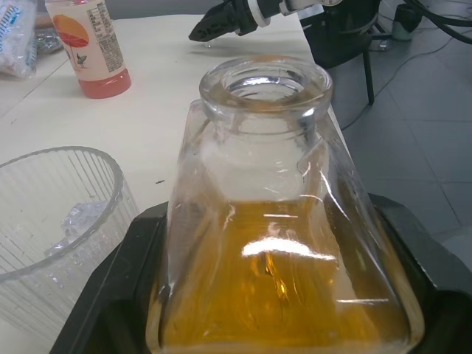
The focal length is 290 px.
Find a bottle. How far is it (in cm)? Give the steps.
Pixel: (82, 22)
Endpoints: (66, 52), (115, 35)
Size in pixels = sqrt((115 - 66)**2 + (52 - 35)**2) = 52 px
Physical size ~ 5.9 cm
Depth = focal length * physical size / size in pixels = 290 * 5.9 / 52 = 32.9 cm
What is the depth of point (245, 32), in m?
0.427
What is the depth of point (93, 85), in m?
0.355
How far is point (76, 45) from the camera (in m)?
0.327
